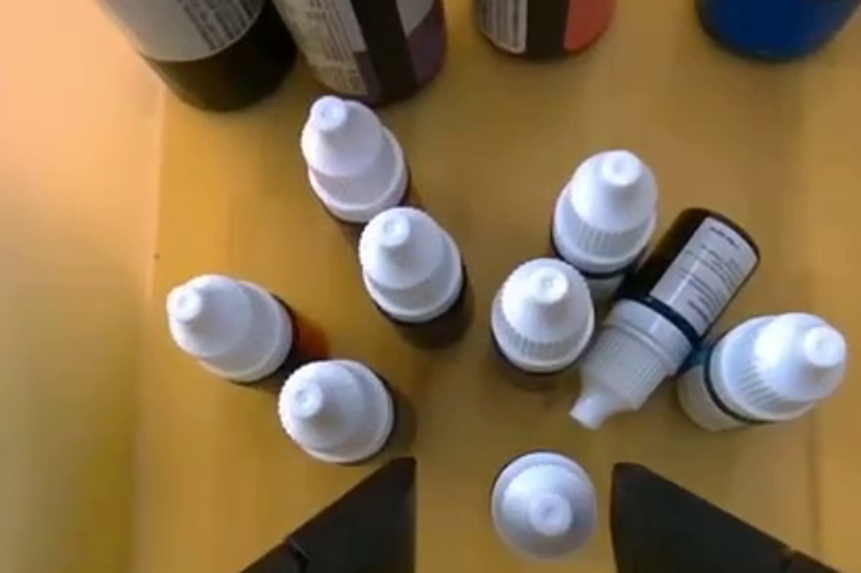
Operator: Which of these is closer to the viewer: the tiny bottle at column 768, row 371 or the small bottle at column 676, row 296?
Robot: The tiny bottle
Operator: Quick check: width of the small bottle at column 676, row 296?
Robot: About 0.017 m
Operator: Estimate the physical length of the small bottle at column 676, row 296 from the picture.
Robot: About 0.048 m
